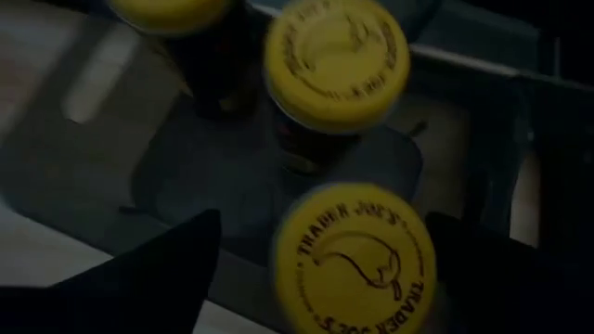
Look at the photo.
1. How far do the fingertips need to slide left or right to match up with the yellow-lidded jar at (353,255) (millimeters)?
4 mm right
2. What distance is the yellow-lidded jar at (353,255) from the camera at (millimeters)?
81 mm
